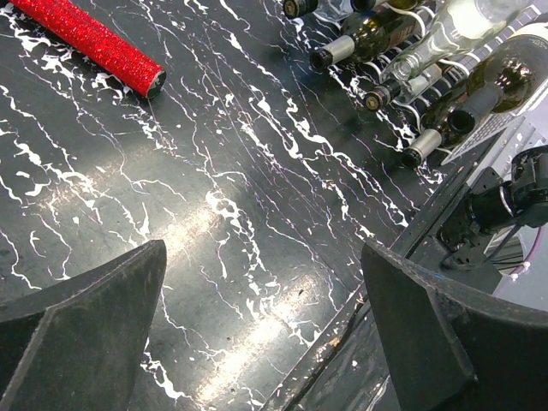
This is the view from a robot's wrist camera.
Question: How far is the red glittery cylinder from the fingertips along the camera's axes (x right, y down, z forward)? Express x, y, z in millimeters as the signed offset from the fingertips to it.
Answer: (-224, -227, 212)

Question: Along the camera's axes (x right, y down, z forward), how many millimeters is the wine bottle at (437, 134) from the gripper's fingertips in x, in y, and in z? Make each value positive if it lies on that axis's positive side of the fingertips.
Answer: (241, -122, 320)

